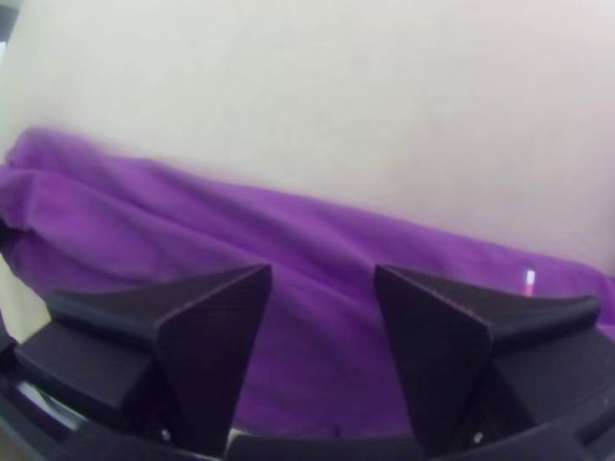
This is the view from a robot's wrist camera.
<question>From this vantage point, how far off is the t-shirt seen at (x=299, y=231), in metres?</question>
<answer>0.115</answer>
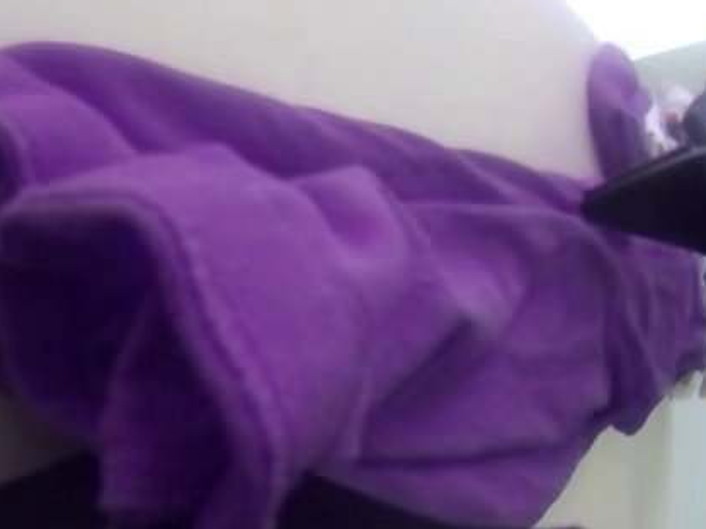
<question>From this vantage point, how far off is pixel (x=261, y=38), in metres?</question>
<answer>0.178</answer>
